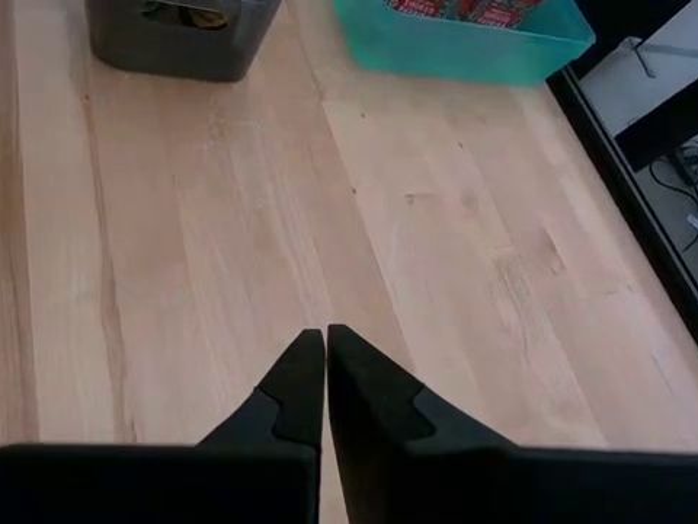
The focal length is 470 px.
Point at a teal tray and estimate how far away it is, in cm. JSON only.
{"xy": [407, 44], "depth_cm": 42.7}
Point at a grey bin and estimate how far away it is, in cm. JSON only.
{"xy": [141, 44], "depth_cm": 33.7}
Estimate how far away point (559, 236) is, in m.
0.433
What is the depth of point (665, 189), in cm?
205.7
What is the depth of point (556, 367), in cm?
36.8
